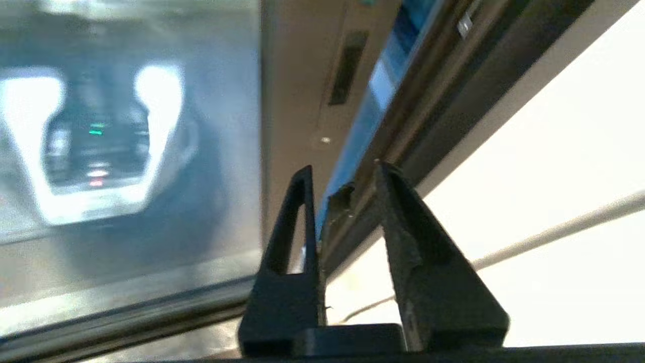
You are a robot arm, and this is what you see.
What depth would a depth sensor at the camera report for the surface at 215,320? 1100 mm.
